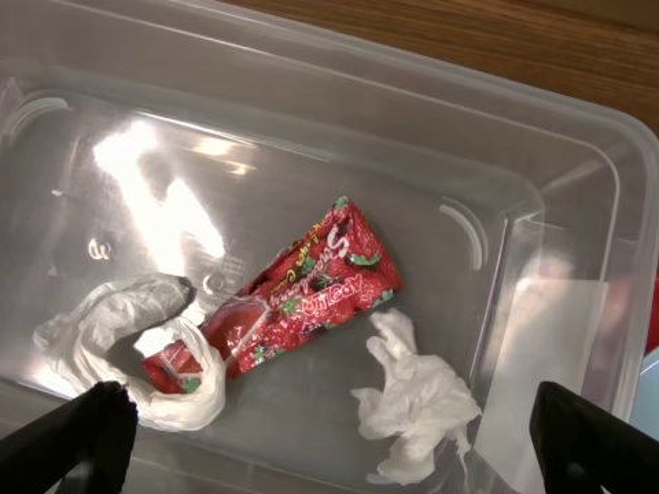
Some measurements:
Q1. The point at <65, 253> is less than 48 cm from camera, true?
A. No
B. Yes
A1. B

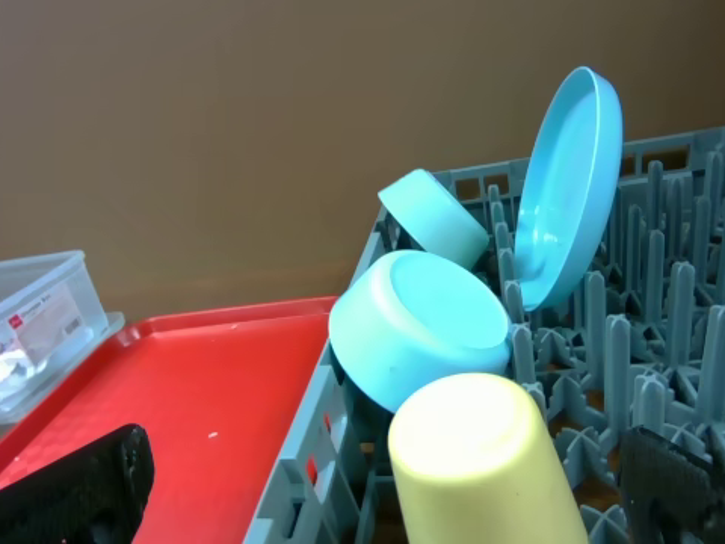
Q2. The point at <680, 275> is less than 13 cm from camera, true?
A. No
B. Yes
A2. A

